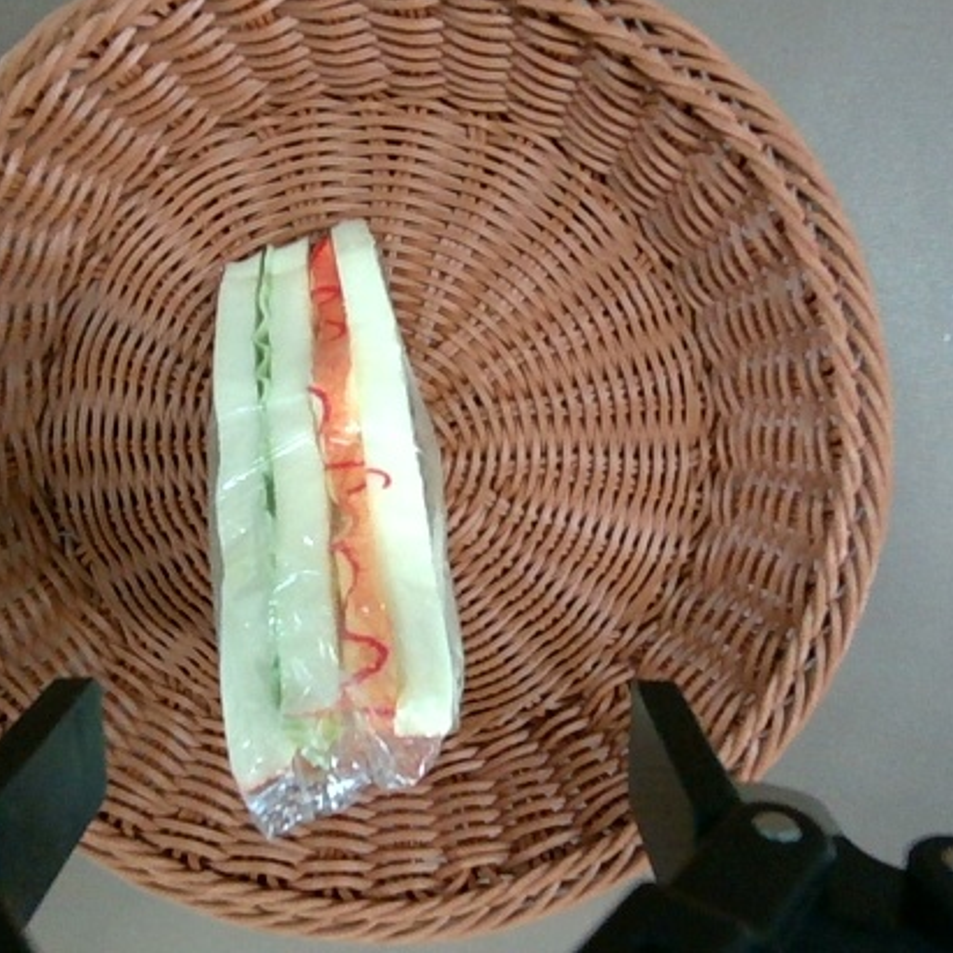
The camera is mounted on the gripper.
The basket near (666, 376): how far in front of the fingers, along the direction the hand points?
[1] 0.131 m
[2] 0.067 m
1
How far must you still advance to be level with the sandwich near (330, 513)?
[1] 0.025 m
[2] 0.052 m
2
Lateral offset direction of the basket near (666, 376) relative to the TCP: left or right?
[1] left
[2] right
2
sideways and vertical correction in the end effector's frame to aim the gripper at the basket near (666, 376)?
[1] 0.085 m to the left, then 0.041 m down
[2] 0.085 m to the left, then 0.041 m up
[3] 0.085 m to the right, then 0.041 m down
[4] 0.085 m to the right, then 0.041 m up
4
